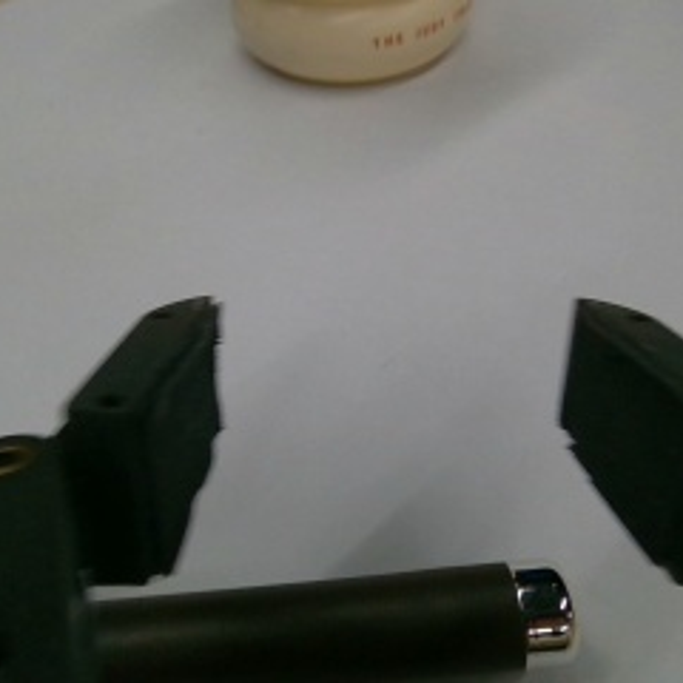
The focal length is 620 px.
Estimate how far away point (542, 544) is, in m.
0.138
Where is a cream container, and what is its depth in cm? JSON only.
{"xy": [351, 35], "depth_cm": 22.9}
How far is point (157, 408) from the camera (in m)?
0.075
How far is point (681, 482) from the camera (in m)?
0.073
